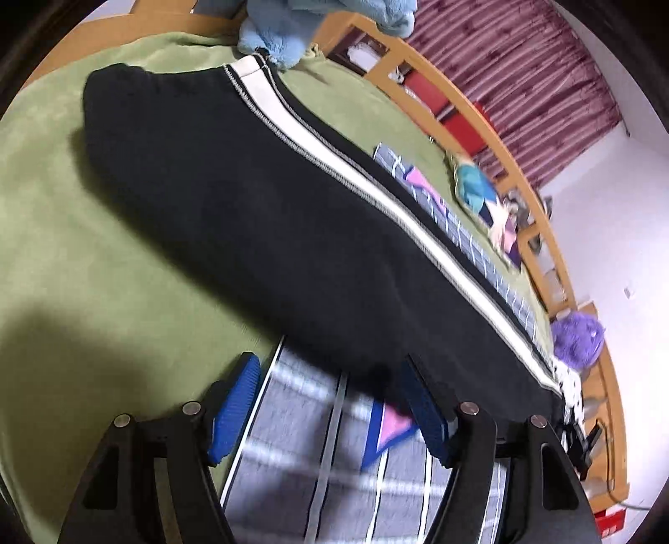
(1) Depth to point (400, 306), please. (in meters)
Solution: It's 0.173 m away.
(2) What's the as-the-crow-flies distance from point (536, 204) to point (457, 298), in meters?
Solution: Close to 0.966 m.
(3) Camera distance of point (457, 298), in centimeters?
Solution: Roughly 25.1 cm from the viewpoint.
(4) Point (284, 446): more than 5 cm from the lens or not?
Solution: Yep
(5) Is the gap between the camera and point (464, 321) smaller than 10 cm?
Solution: Nope
